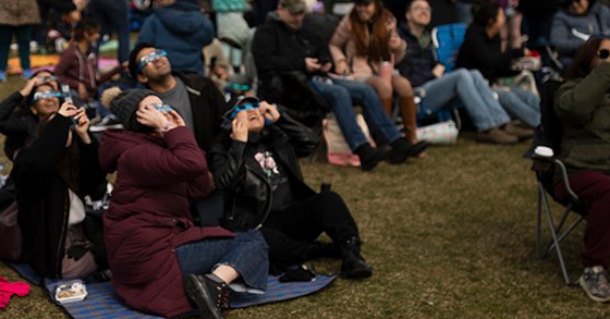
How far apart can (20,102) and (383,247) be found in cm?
287

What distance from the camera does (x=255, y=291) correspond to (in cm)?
599

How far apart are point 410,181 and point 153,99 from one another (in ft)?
13.2

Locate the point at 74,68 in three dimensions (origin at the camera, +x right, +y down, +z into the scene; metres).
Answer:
(-2.38, -0.95, 10.13)

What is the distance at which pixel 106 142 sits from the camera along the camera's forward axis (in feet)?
19.3

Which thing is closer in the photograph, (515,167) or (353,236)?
(353,236)

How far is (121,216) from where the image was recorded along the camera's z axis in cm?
586

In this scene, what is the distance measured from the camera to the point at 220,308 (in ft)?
18.7

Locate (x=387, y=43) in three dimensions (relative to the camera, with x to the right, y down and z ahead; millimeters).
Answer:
(824, -1182, 10277)

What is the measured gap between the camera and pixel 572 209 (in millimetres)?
6567

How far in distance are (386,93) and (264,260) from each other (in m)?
4.37

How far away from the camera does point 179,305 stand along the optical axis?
5758 mm

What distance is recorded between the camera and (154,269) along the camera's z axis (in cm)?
580

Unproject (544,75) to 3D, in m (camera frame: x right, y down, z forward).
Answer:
(2.70, -0.95, 11.70)

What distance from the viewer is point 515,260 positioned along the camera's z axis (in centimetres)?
708

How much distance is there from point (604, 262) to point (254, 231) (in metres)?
2.17

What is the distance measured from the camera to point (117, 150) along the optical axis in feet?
19.1

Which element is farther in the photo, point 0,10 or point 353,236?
point 0,10

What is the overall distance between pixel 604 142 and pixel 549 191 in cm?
46

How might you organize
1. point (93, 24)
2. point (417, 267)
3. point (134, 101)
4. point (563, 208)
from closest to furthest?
1. point (134, 101)
2. point (417, 267)
3. point (563, 208)
4. point (93, 24)

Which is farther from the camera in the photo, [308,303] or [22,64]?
[22,64]

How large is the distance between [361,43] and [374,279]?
13.6 ft

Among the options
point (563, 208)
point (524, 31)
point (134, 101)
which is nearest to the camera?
point (134, 101)
